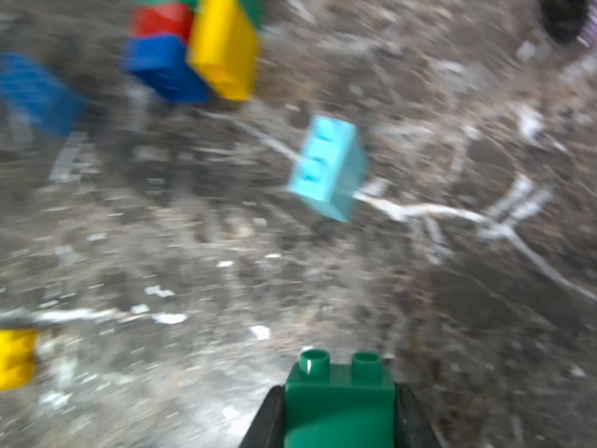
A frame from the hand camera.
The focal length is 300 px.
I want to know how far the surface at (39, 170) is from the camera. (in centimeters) 24.8 centimeters
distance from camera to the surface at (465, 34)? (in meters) 0.144 meters
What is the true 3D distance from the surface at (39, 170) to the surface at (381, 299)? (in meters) 0.266 meters
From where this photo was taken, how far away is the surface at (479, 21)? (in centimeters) 14.3 centimeters
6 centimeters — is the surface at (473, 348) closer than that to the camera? no
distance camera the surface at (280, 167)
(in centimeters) 17.1 centimeters
